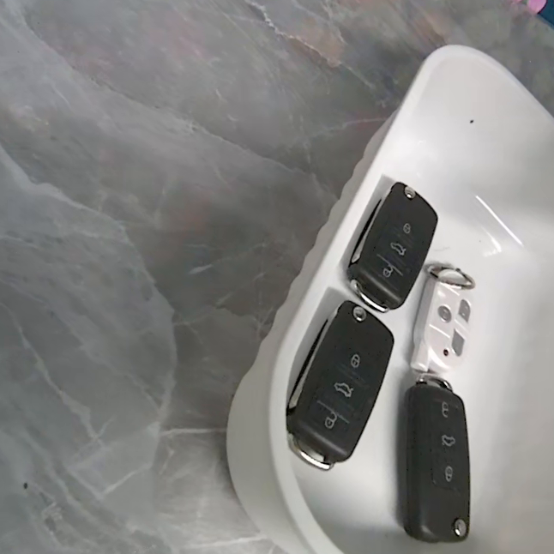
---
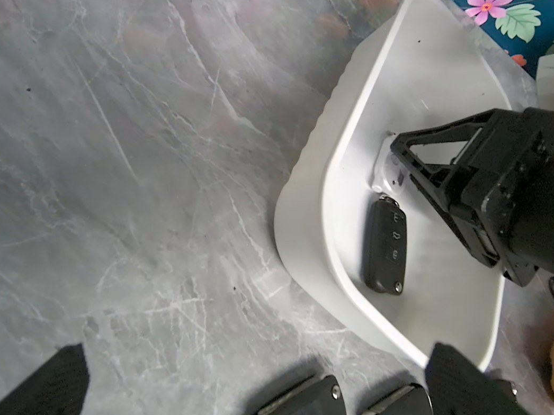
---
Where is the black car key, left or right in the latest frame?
Right
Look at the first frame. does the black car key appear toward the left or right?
Right
